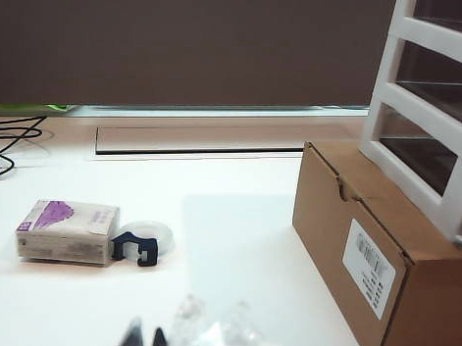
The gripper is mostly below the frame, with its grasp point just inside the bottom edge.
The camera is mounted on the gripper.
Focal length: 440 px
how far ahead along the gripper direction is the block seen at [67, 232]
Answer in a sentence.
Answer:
To be level with the block seen at [67, 232], the gripper must still advance 23.6 cm.
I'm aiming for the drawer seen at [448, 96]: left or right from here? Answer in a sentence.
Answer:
To line up with the drawer seen at [448, 96], the gripper must shift right.
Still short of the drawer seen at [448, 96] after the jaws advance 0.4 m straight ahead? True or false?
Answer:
False
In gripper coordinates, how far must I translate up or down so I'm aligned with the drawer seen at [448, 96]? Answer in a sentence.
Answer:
The TCP, moving up or down in gripper coordinates to center on the drawer seen at [448, 96], needs to go 3.0 cm down.
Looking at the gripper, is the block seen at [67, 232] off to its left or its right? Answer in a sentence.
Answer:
In the photo, the block seen at [67, 232] is found to the left of the gripper.
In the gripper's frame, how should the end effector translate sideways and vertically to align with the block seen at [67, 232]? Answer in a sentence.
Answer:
In the tool frame, pointing the fingers straight at the block seen at [67, 232] calls for a shift of 9.8 cm left and 15.2 cm down.
